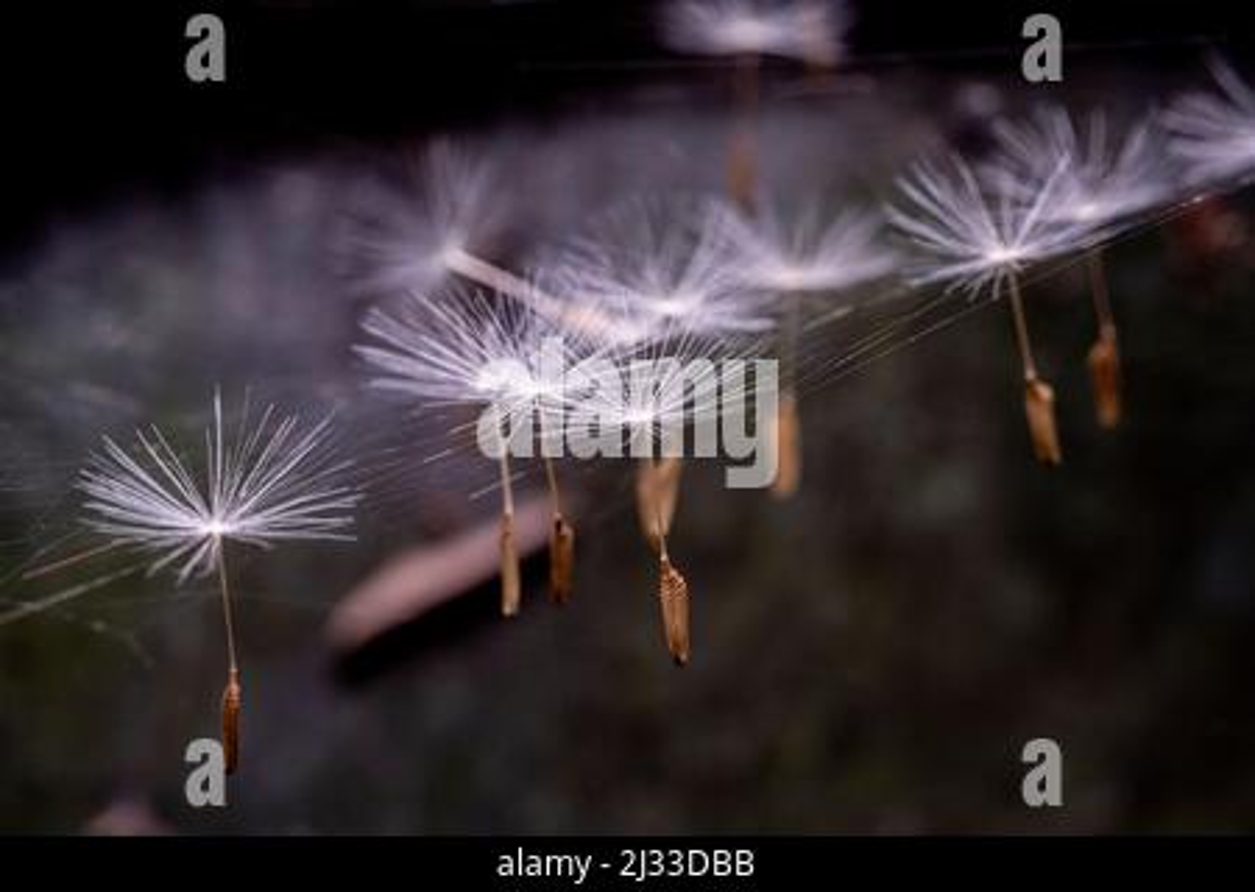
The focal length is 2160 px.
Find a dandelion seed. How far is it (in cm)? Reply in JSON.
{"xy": [221, 508], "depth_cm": 9.4}
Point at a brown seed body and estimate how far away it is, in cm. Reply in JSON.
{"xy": [673, 609], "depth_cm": 8.8}
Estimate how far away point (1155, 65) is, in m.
0.115
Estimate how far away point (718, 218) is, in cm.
12.2
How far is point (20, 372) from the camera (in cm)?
10.4
